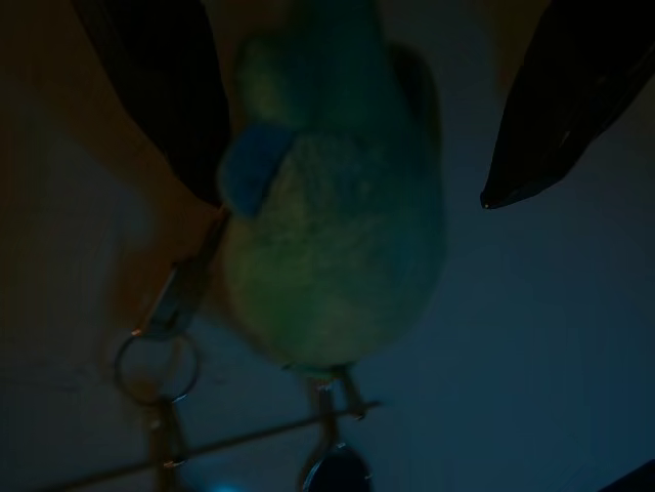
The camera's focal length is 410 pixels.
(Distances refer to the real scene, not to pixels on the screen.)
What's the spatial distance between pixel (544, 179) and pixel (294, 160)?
Roughly 2.3 inches.

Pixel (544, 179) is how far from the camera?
Roughly 3.7 inches.

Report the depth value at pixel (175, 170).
Roughly 3.4 inches.

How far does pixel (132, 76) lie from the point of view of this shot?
Roughly 2.7 inches.

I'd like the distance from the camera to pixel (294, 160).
Roughly 3.3 inches.

